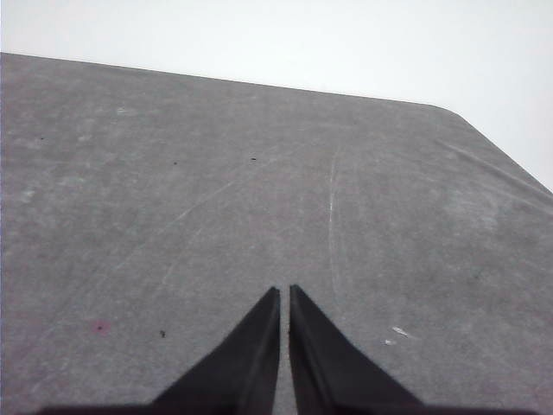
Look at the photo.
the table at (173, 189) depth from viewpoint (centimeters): 37.1
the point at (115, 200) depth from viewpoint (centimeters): 34.5
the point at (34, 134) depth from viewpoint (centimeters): 42.0
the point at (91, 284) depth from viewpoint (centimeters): 26.3
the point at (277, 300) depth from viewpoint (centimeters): 11.4
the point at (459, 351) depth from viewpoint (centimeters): 26.2
